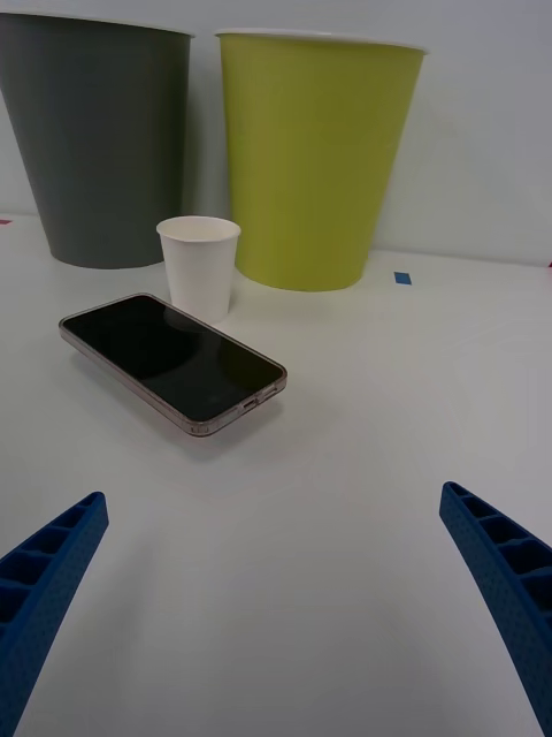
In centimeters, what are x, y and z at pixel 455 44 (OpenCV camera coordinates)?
(20.3, -36.4, 50.0)

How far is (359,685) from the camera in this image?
177 millimetres

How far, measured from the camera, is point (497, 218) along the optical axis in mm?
604

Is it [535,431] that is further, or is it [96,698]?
[535,431]

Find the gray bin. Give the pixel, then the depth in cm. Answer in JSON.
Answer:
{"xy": [98, 139], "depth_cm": 43.2}

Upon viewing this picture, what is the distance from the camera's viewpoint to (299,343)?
15.79 inches

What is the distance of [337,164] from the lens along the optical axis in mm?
418

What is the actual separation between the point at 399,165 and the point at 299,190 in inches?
8.60

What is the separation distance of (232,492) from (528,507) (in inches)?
6.76

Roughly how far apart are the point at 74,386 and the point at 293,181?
0.272m

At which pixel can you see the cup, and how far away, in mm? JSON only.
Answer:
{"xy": [197, 265], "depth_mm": 374}

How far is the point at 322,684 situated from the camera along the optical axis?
0.578ft

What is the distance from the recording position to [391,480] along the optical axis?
0.889ft

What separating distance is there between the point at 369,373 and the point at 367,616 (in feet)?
0.661

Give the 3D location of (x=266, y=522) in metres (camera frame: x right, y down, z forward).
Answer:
(-0.004, 0.081, 0.239)

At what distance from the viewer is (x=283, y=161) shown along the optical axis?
42.0 cm

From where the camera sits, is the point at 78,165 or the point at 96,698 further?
the point at 78,165

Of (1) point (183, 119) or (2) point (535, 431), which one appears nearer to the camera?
(2) point (535, 431)

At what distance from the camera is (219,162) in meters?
0.585

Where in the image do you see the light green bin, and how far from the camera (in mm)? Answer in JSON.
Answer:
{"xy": [311, 162], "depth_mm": 416}
